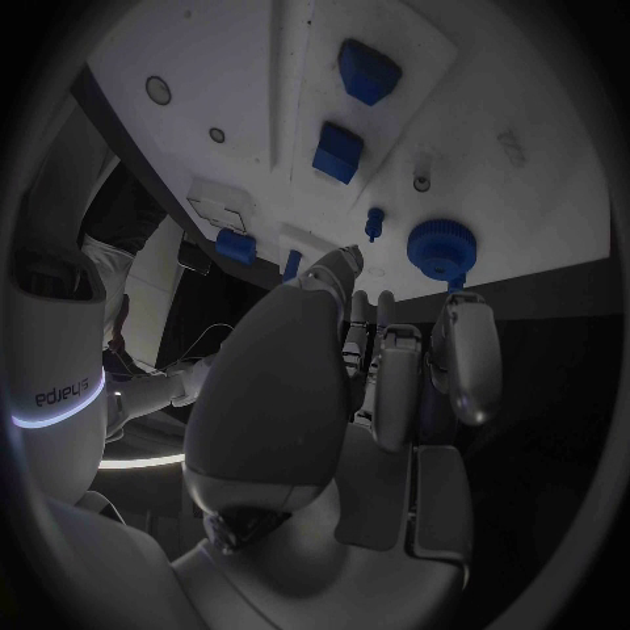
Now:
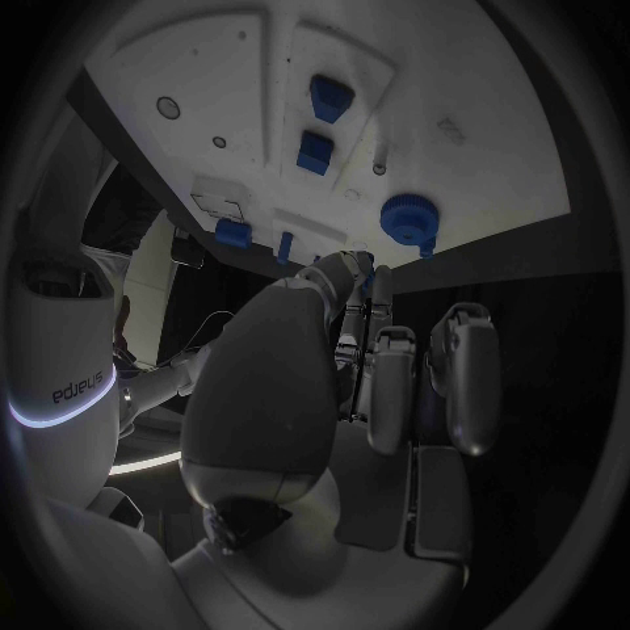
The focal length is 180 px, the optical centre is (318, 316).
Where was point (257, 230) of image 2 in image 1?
[262, 244]
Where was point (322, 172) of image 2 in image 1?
[346, 179]
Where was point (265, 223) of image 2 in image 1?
[271, 238]
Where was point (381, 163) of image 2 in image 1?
[424, 176]
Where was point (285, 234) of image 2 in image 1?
[293, 252]
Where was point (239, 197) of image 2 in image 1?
[241, 206]
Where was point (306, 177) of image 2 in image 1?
[323, 186]
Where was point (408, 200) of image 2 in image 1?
[446, 227]
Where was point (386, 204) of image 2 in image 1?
[417, 228]
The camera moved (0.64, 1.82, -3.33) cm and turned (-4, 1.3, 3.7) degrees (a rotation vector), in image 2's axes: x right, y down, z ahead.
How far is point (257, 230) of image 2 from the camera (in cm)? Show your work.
Same point in image 1: (262, 244)
Lens distortion: too large to triangulate
Estimated depth ≈ 30.6 cm
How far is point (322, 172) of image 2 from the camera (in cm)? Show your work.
Same point in image 1: (346, 179)
Lens distortion: too large to triangulate
Estimated depth ≈ 11.4 cm
